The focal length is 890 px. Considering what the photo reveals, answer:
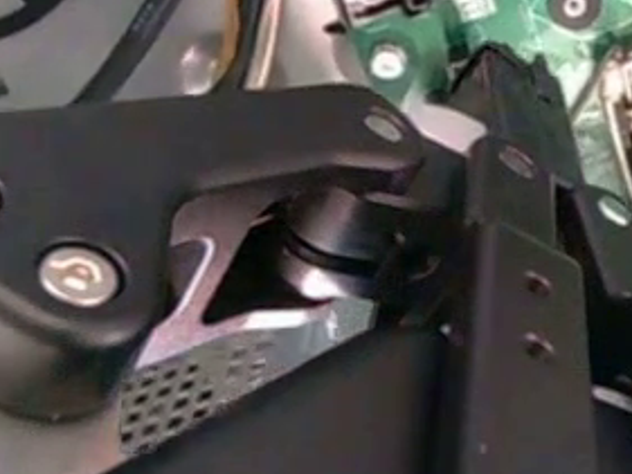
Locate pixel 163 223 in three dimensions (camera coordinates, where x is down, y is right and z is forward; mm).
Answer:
(-1, -14, 85)

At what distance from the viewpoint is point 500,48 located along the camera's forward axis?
153 millimetres

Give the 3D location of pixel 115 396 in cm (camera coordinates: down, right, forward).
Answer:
(1.3, -1.7, 8.0)

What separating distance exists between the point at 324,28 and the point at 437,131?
86mm

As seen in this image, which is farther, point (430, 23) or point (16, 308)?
point (430, 23)

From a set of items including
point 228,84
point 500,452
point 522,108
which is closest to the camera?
point 500,452

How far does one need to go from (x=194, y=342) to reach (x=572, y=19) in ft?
0.418

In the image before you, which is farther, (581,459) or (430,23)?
(430,23)

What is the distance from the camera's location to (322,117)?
4.30 inches

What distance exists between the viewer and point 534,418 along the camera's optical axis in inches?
2.91

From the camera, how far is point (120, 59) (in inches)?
7.34

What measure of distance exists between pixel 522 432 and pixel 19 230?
44mm

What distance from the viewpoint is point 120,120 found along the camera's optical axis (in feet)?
0.308

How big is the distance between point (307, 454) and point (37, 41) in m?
0.174

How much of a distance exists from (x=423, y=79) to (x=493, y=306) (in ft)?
0.413

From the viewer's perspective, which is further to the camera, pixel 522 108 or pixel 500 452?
pixel 522 108

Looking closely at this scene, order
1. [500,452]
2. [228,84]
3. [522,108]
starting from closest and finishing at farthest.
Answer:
1. [500,452]
2. [522,108]
3. [228,84]

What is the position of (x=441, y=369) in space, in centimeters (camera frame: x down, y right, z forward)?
(1.2, 1.2, 8.4)

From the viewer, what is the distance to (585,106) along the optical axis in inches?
7.96

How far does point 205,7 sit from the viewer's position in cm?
20.8

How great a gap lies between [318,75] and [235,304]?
11.8 cm

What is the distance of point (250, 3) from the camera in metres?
0.185

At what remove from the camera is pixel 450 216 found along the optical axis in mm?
112
